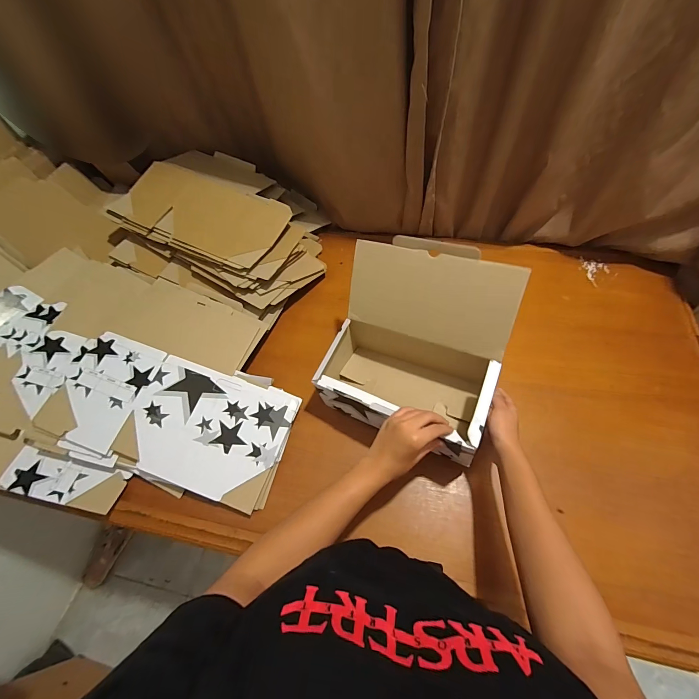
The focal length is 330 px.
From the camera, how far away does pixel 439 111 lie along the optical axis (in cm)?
56.7

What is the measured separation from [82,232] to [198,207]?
335 millimetres

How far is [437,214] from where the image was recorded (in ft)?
2.669

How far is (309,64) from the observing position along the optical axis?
21.66 inches

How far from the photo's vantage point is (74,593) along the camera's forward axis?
43.33 inches

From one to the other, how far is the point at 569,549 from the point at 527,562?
0.151 ft

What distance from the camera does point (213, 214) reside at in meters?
0.745

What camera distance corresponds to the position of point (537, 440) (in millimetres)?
595

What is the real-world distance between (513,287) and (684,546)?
1.531 feet

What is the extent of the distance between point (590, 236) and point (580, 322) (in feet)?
0.704

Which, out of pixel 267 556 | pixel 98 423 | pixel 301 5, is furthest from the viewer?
pixel 98 423

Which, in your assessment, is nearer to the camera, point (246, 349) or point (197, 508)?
point (197, 508)

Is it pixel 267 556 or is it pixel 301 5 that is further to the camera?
pixel 301 5

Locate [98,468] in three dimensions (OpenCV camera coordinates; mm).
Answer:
(-450, 212, 591)

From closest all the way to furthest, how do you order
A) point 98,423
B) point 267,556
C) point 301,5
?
1. point 267,556
2. point 301,5
3. point 98,423

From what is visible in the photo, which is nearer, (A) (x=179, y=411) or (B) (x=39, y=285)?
(A) (x=179, y=411)

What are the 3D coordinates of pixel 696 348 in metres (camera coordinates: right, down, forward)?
(0.683, -0.003, 0.650)

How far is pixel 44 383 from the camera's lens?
24.52 inches

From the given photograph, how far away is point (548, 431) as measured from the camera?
0.597 meters

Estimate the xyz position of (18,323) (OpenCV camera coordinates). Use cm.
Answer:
(-65.4, -5.1, 65.3)

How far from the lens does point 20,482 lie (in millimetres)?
573

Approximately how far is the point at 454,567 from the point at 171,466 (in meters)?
0.489

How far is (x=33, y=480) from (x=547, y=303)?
3.452ft
